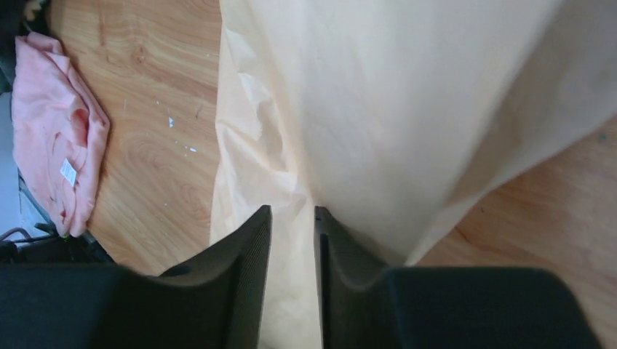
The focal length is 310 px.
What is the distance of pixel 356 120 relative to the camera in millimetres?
159

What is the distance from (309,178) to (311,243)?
43 millimetres

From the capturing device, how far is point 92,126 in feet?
1.188

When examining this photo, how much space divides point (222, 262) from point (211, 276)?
1.5cm

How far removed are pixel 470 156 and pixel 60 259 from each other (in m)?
0.548

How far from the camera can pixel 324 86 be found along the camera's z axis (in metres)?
0.163

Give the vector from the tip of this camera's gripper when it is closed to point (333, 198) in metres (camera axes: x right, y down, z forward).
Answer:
(0.021, -0.005, 0.021)

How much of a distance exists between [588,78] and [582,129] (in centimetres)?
1.9

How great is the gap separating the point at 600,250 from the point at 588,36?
0.085m

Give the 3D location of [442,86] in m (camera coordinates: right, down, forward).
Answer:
(0.061, -0.038, 0.139)

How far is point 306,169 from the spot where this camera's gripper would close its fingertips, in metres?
0.035

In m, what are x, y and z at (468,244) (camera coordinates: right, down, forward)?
(0.082, 0.036, 0.157)

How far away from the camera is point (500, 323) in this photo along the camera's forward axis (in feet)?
0.098

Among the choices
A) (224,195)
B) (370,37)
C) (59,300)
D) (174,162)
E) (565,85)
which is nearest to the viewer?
(59,300)

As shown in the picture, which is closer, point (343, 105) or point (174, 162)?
point (343, 105)

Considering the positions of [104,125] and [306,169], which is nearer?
[306,169]

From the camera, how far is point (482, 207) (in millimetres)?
151

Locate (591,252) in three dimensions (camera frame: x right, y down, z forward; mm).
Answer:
(119, 33, 129)

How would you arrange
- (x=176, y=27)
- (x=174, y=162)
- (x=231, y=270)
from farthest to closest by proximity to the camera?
(x=174, y=162) > (x=176, y=27) > (x=231, y=270)

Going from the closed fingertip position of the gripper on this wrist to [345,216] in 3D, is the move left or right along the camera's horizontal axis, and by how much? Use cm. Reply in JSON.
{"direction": "right", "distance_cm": 2.7}

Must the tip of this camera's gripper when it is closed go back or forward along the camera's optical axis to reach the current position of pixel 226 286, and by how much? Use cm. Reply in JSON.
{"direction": "back", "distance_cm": 8.6}

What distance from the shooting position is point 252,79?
0.611ft

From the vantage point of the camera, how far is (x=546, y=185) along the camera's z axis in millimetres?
135

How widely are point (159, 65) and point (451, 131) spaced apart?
272 millimetres

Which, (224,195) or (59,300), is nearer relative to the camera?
(59,300)

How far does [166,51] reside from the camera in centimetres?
28.8

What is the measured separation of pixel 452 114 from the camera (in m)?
0.139
